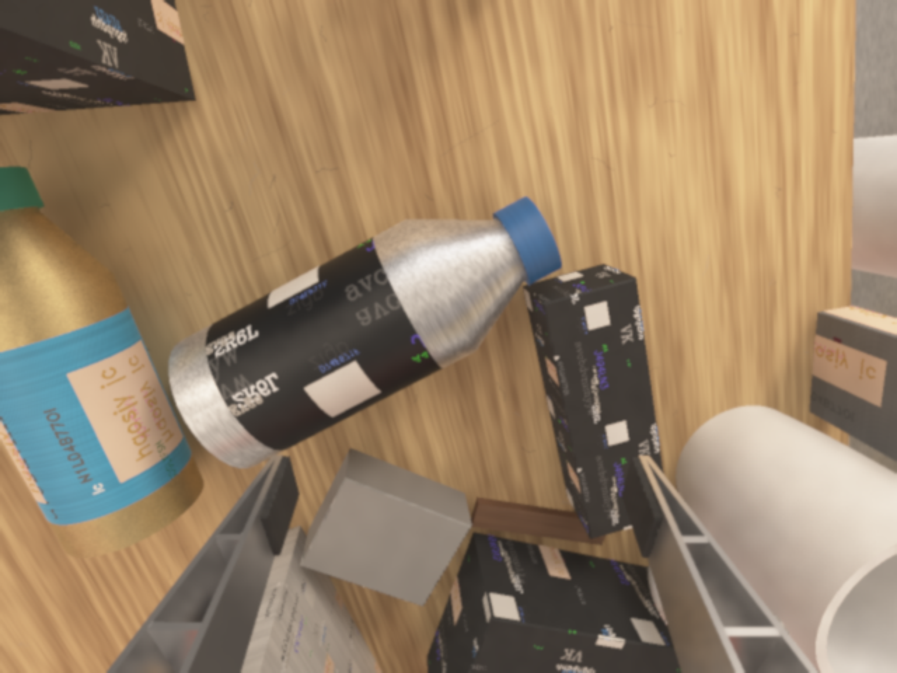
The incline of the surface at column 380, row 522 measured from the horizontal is 0 degrees.
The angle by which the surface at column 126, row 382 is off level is 68 degrees.
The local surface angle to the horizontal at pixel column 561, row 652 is 0 degrees.
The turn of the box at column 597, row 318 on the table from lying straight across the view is 76 degrees.
